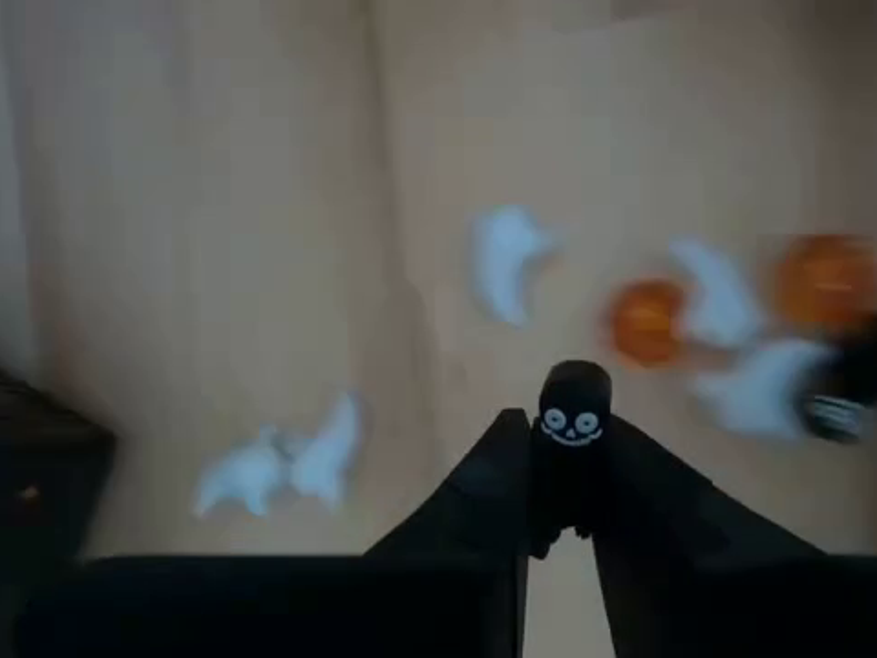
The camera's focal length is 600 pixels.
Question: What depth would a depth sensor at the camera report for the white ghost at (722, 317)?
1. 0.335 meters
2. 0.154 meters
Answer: 2

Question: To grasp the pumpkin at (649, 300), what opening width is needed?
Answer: 0.017 meters

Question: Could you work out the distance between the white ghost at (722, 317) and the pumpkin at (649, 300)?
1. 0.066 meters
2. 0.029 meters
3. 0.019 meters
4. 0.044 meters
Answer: 3

